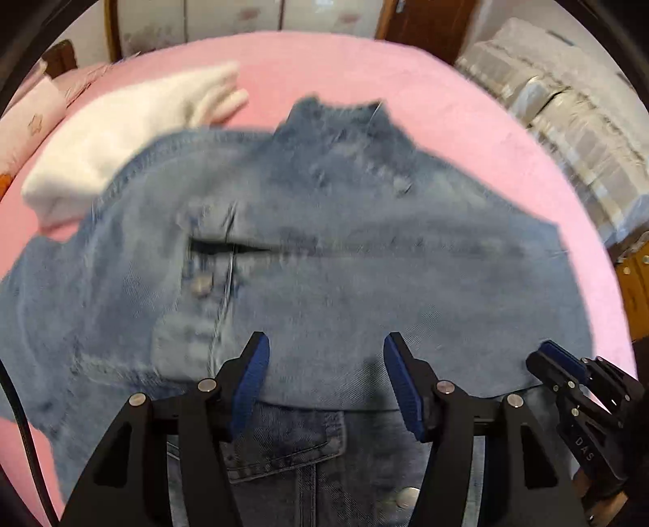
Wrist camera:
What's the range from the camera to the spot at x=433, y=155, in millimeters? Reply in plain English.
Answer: Depth: 271 millimetres.
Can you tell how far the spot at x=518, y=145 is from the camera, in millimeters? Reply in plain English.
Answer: The depth is 385 millimetres.
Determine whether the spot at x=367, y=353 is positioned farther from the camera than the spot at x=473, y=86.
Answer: No.
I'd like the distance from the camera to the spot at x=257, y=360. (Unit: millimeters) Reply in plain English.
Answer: Roughly 102 millimetres.
